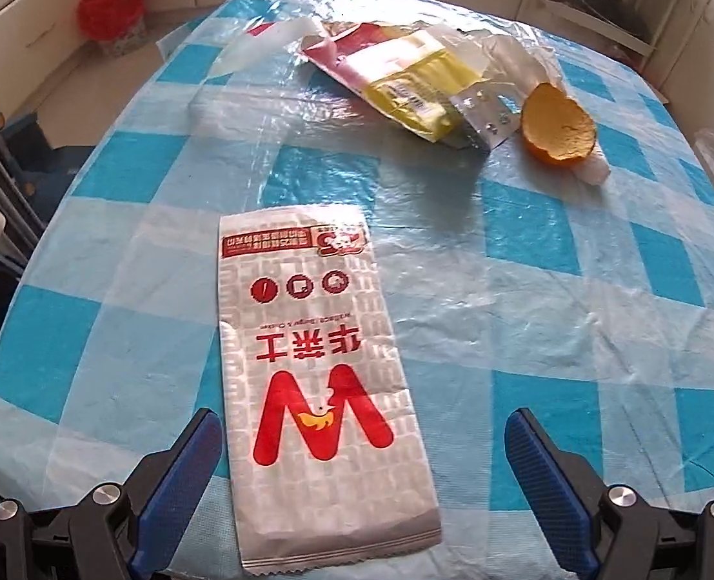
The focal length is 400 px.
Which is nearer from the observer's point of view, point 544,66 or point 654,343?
point 654,343

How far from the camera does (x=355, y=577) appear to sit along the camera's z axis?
107mm

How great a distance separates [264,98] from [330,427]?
0.201 meters

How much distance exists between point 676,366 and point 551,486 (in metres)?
0.150

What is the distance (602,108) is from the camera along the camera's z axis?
0.931ft

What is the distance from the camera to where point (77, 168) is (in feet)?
2.384

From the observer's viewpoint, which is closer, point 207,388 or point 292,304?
point 207,388

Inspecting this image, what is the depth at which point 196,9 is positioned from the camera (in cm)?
108.6

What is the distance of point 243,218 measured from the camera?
0.177 metres

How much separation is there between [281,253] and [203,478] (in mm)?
100

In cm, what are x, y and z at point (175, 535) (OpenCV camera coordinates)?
(-4.3, 5.7, 7.3)

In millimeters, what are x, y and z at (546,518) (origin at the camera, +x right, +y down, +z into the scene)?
(46, 55, 77)

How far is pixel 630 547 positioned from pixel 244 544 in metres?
0.112

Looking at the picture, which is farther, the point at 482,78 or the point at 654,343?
the point at 482,78

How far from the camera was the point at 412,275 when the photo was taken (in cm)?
17.2

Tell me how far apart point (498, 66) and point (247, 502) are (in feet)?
0.961

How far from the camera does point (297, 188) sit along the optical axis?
19.1 centimetres

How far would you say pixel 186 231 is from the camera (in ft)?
0.560

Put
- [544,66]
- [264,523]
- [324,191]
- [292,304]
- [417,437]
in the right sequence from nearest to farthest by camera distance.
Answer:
[264,523]
[417,437]
[292,304]
[324,191]
[544,66]

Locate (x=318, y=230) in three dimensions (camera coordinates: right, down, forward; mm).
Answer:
(-17, -27, 177)

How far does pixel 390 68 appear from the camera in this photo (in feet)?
0.719

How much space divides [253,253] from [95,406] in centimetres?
9.3

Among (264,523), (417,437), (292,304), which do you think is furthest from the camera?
(292,304)
